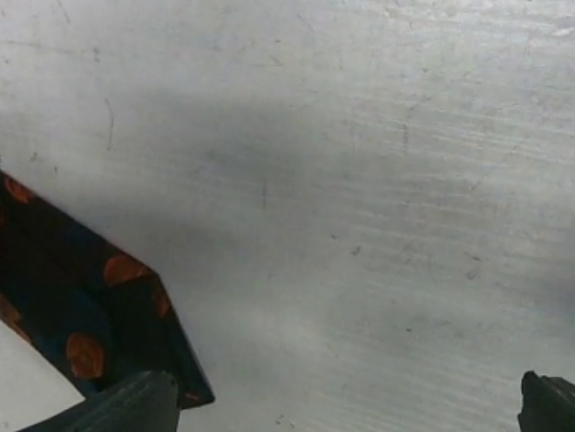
The distance from the camera to the point at (504, 324) comes out to 0.173 m.
In camera coordinates, the point at (112, 144) has a depth of 0.241 m.
In this image, the depth of the point at (157, 65) is roughly 0.219 m.
The camera depth at the point at (132, 292) is 0.249 m.
distance from the point at (504, 324) to the point at (112, 144) is roughly 0.152 m
Comparing the point at (115, 326) with the point at (311, 251), the nearer to the camera is the point at (311, 251).
The distance from the camera to the point at (96, 334) comes out to 0.260 m.
The estimated distance from the point at (311, 251) to the point at (132, 292) is 0.083 m.
